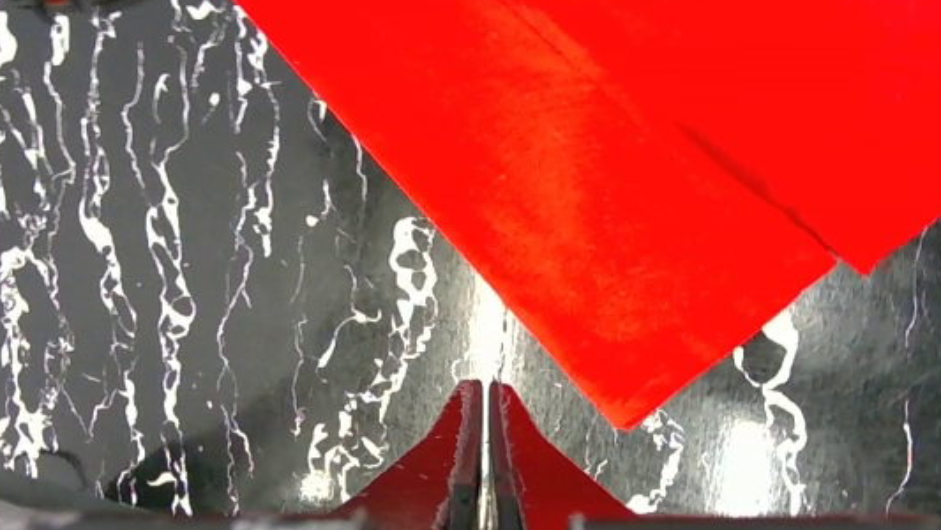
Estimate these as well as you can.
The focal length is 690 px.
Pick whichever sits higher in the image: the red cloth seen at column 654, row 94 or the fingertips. the red cloth seen at column 654, row 94
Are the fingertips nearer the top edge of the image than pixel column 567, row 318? no
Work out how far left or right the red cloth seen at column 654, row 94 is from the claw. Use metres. right 0.073m
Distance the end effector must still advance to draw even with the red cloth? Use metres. 0.180m
